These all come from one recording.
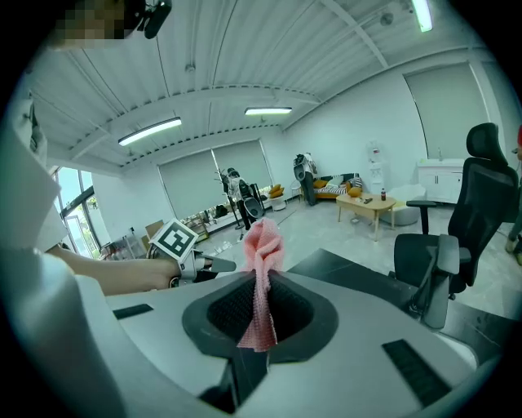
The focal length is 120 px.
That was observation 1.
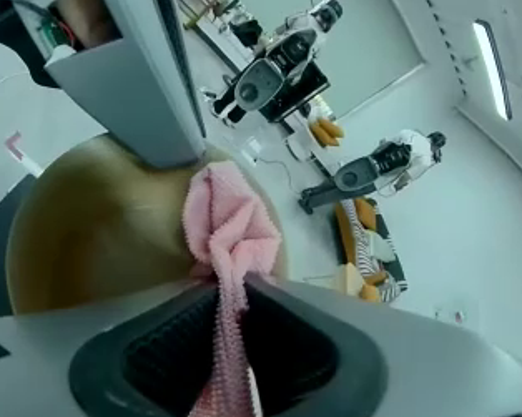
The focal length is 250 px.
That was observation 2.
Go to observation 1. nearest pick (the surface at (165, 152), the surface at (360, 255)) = surface at (360, 255)
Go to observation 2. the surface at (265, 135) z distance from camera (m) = 3.18
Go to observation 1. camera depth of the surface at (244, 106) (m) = 2.38
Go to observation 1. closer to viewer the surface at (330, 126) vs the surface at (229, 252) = surface at (229, 252)
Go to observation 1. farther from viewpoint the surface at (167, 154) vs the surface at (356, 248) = surface at (167, 154)
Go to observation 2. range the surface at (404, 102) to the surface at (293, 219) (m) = 2.89
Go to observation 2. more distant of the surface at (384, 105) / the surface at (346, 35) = surface at (384, 105)
